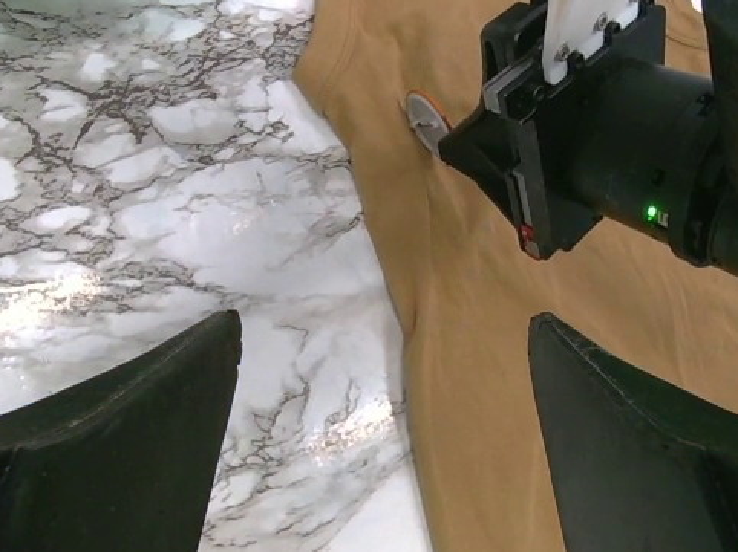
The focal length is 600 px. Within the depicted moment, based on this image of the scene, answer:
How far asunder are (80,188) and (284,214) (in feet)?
0.306

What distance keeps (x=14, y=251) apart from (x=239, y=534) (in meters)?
0.162

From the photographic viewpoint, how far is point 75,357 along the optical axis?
0.268 m

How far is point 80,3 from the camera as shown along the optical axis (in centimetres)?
27.8

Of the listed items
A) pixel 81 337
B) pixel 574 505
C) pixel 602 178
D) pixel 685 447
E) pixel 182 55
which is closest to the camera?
pixel 685 447

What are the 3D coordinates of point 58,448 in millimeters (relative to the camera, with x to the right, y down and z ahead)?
(-38, 21, 77)

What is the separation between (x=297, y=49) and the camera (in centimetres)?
31.9

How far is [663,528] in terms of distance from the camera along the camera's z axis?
0.234ft

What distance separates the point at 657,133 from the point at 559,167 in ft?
0.123

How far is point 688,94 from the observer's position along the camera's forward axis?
0.583 feet

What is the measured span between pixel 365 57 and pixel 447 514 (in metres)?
0.253

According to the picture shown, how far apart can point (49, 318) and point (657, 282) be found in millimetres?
368

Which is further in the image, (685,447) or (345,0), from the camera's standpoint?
(345,0)

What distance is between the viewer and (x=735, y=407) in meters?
0.435

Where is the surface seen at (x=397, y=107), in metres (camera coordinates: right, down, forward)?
(0.016, -0.094, 0.329)

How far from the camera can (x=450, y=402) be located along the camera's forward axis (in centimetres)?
33.3

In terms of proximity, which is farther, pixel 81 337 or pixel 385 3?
pixel 385 3

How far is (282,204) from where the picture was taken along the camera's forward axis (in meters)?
0.310

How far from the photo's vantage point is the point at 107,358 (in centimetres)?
27.3

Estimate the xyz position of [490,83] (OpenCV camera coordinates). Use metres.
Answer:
(0.040, -0.063, 0.190)

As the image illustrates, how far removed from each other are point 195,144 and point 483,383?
0.201 metres

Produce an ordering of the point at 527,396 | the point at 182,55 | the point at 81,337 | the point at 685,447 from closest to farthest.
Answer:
the point at 685,447 < the point at 81,337 < the point at 182,55 < the point at 527,396

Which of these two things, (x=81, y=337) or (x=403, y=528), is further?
(x=403, y=528)
